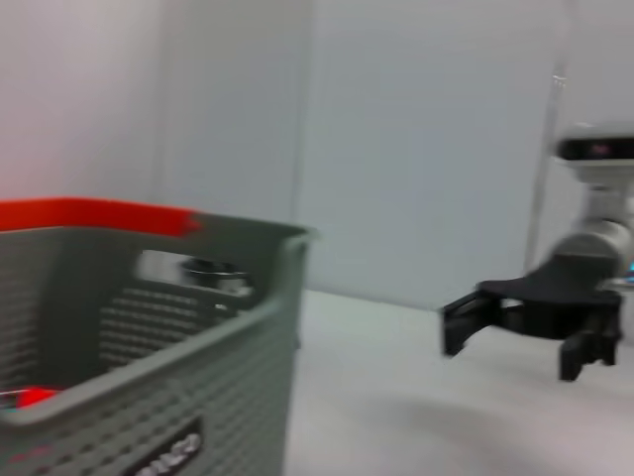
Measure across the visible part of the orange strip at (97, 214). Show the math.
Physical span: about 2.3 cm
Edge pixels: (97, 226), (98, 199)
Span in the image = sqrt((98 - 97)^2 + (226 - 199)^2) = 27 px
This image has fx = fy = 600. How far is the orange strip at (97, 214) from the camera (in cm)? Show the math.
Depth = focal length * physical span / span in the image = 600 * 2.3 / 27 = 51.1 cm
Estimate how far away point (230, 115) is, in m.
0.807
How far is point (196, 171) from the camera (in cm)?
75.2
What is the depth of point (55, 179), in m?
0.556
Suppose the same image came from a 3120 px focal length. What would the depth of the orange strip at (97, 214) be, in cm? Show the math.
Depth = focal length * physical span / span in the image = 3120 * 2.3 / 27 = 265.8 cm
